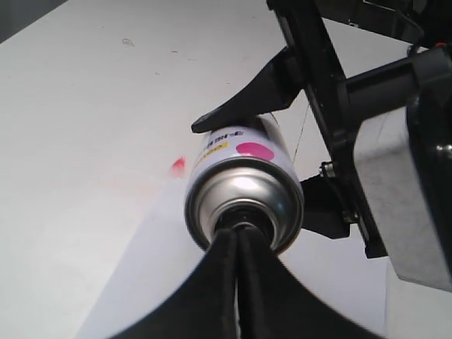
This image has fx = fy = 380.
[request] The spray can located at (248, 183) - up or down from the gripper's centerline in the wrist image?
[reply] up
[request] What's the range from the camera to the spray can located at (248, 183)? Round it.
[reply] about 16 centimeters
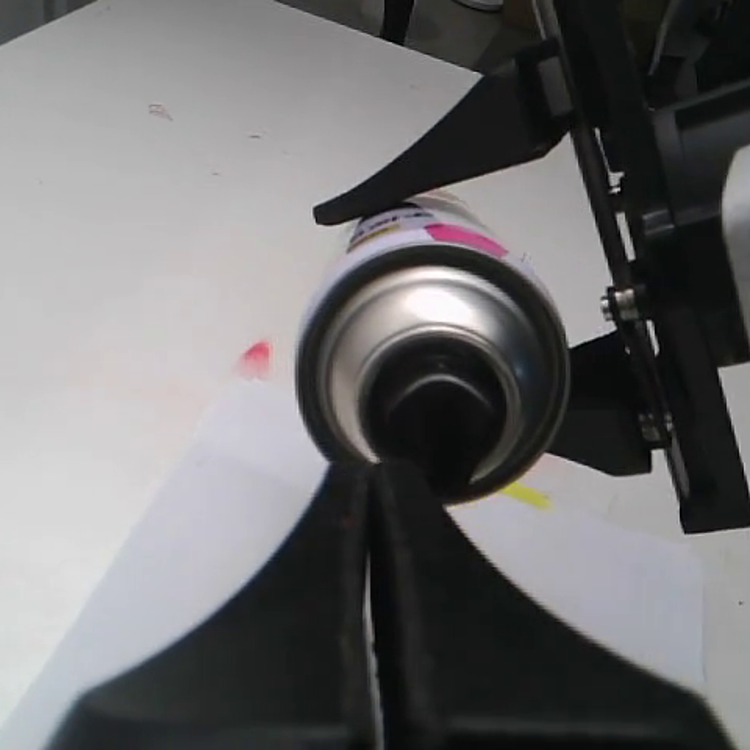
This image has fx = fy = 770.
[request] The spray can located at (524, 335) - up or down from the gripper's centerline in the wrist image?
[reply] up
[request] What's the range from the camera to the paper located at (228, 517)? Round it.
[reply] about 32 centimeters
